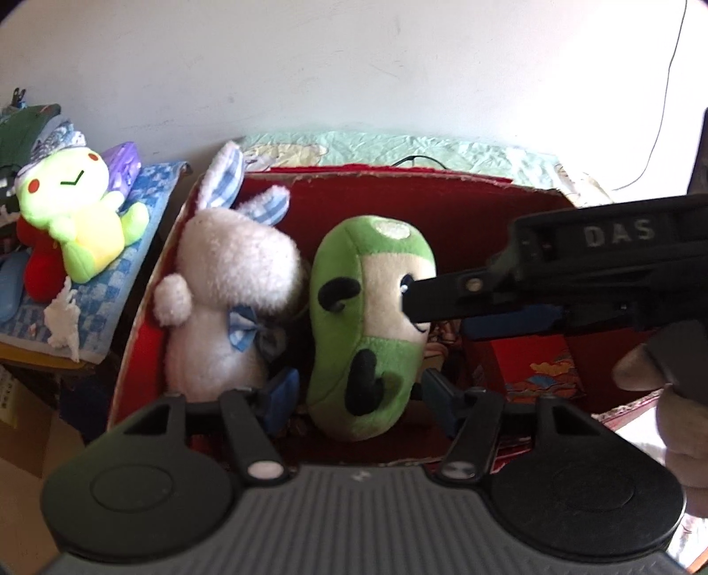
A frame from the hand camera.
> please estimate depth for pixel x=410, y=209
About 23.9 centimeters.
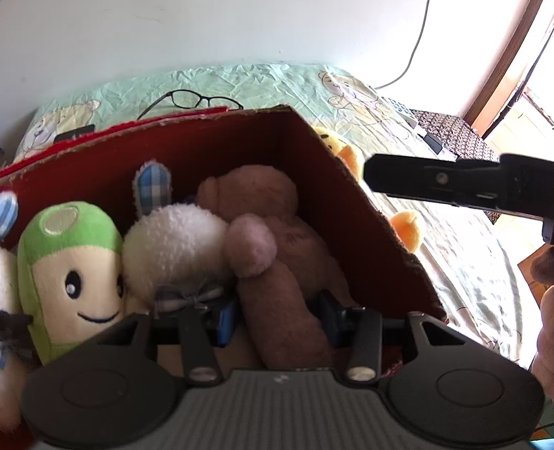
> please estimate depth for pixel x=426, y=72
About 74.3 centimeters.
